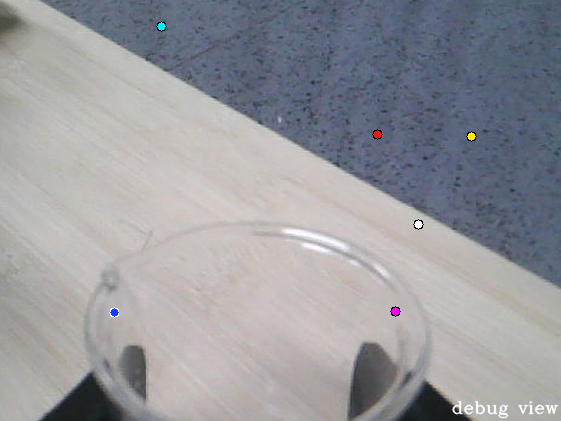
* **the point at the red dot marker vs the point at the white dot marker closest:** point at the white dot marker
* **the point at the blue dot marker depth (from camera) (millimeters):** 82
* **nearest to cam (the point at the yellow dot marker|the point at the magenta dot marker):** point at the magenta dot marker
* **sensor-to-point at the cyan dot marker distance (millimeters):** 317
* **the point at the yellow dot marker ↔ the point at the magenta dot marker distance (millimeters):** 185
